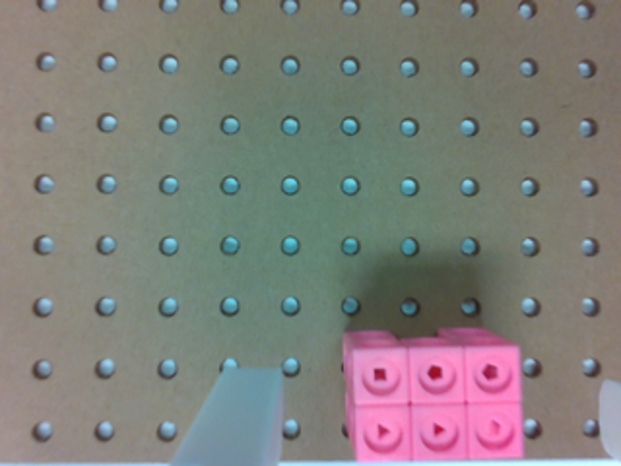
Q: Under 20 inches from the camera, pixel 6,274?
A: Yes.
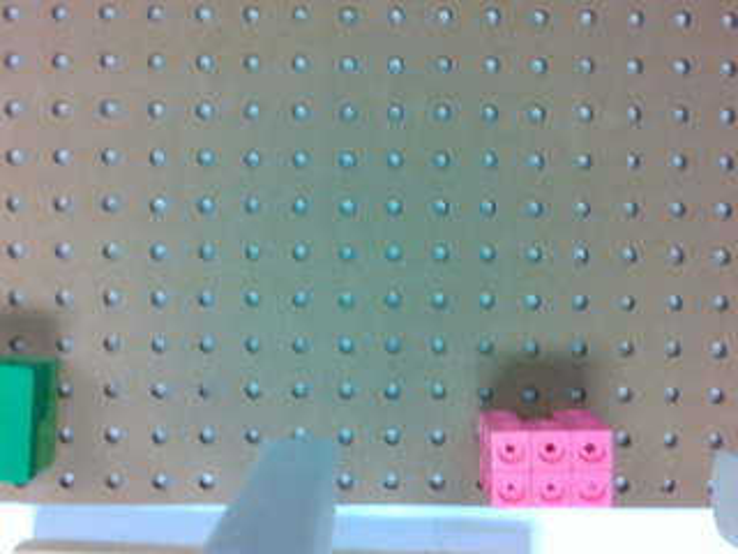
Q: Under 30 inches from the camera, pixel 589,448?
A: Yes.
